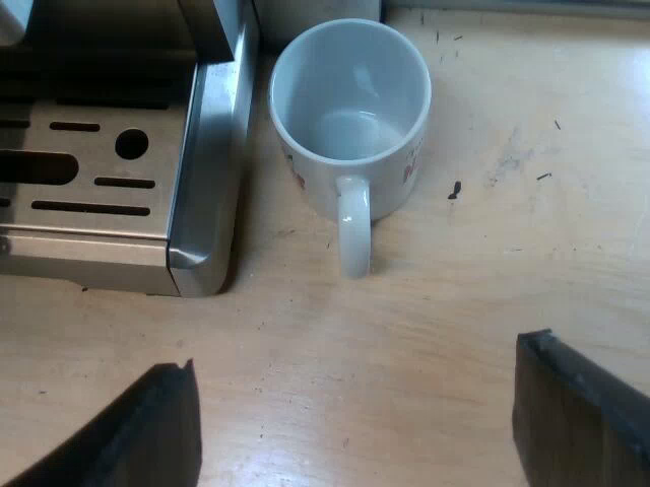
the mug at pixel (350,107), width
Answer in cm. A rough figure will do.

My estimate is 8 centimeters.

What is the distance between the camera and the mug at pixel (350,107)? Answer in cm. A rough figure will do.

39 centimeters from the camera.

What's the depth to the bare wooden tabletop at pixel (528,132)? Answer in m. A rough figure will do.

The bare wooden tabletop at pixel (528,132) sits about 0.40 meters away.

